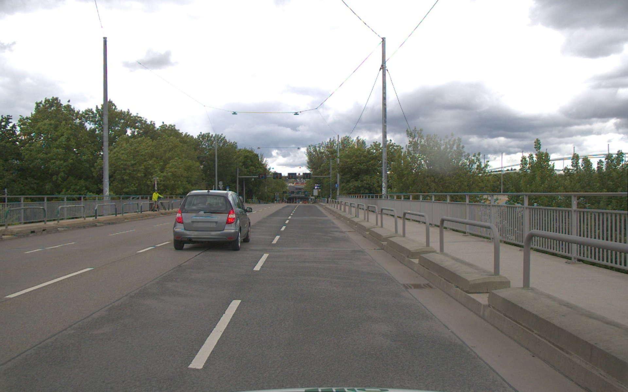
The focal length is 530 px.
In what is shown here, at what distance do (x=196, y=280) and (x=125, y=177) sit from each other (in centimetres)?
5530

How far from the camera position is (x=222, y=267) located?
10871 mm

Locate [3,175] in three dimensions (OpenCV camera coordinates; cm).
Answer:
(-3592, -188, 6011)

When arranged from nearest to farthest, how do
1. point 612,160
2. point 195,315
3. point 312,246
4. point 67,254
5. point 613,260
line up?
point 195,315, point 613,260, point 67,254, point 312,246, point 612,160

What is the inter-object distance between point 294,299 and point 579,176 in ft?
111

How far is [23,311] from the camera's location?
6.56 m

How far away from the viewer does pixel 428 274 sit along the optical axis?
9847 mm

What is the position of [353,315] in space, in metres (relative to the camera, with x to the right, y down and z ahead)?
(0.44, 1.48, 6.68)

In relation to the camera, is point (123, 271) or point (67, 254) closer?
point (123, 271)

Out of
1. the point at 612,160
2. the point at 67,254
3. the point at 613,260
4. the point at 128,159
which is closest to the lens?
the point at 613,260

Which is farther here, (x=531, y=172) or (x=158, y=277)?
(x=531, y=172)

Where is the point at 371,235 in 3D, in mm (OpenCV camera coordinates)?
(1829, 1400, 18314)

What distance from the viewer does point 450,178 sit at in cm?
3586

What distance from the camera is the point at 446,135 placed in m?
38.5

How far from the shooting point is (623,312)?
19.7ft

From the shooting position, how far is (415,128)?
3526 cm

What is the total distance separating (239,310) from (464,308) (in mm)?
2988

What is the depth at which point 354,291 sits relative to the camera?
27.3 ft

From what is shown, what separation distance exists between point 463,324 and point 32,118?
243 ft

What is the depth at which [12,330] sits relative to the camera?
18.8 feet

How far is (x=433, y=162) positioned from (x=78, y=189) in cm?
4741

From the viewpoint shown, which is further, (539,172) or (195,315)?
(539,172)

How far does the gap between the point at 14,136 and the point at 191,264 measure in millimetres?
67844
